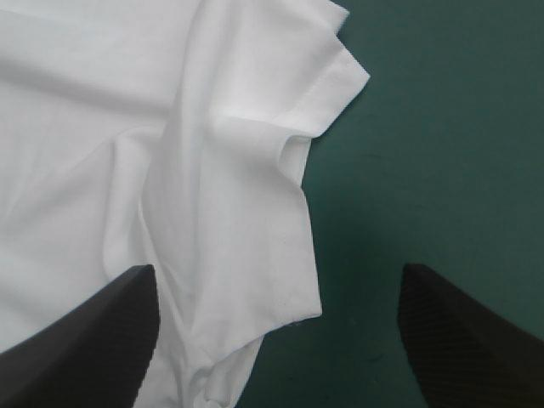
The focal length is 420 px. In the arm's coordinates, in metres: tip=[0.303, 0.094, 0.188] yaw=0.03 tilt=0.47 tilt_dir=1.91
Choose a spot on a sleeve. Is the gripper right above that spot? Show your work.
Sleeve: at (269, 78)
Spot straight below the gripper: (301, 259)
Error right in the image: about -0.019 m
Error up in the image: about 0.098 m
Image right, in the arm's axes = (cos(yaw), sin(yaw)) = (cos(0.03), sin(0.03)) = (1.000, 0.030)
Image up, in the arm's axes = (-sin(yaw), cos(yaw)) = (-0.030, 1.000)
Move = error right * image right + error up * image up = -0.019 * (1.000, 0.030) + 0.098 * (-0.030, 1.000) = (-0.022, 0.097) m
Target = tip + move = (0.303, 0.094) + (-0.022, 0.097) = (0.281, 0.191) m
Distance to move = sqrt((-0.022)^2 + 0.097^2) = 0.099 m
Lined up (within 0.02 m)? 0.099 >= 0.02, so no
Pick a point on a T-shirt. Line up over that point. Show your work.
T-shirt: at (161, 121)
Spot straight below the gripper: (301, 259)
Error right in the image: about -0.082 m
Error up in the image: about 0.076 m
Image right, in the arm's axes = (cos(yaw), sin(yaw)) = (cos(0.03), sin(0.03)) = (1.000, 0.030)
Image up, in the arm's axes = (-sin(yaw), cos(yaw)) = (-0.030, 1.000)
Move = error right * image right + error up * image up = -0.082 * (1.000, 0.030) + 0.076 * (-0.030, 1.000) = (-0.084, 0.074) m
Target = tip + move = (0.303, 0.094) + (-0.084, 0.074) = (0.219, 0.168) m
Distance to move = sqrt((-0.084)^2 + 0.074^2) = 0.112 m
Already lined up (within 0.02 m)? 0.112 >= 0.02, so no
